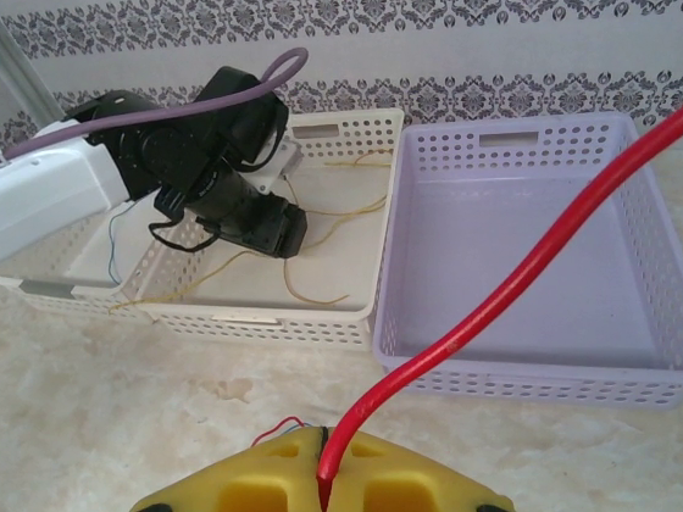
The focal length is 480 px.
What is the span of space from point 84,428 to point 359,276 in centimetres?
34.3

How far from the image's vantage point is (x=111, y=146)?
0.322m

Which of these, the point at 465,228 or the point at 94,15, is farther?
the point at 94,15

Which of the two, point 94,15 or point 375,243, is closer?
point 375,243

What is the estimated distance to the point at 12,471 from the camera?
1.555 ft

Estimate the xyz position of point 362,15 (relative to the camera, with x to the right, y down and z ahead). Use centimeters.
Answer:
(2.6, -29.8, 60.2)

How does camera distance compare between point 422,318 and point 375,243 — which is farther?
point 375,243

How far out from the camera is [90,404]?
1.681 ft

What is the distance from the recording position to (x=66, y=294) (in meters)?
0.523

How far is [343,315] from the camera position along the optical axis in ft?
1.420

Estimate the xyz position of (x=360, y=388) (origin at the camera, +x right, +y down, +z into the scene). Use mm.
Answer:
(18, 131, 470)

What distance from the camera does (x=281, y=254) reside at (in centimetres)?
52.4

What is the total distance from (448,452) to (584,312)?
0.653 ft

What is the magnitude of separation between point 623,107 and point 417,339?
389mm

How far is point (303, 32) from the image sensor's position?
639 mm

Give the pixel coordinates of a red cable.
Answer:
(523, 268)

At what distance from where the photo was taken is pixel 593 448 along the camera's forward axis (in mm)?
397

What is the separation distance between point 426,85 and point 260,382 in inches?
17.17
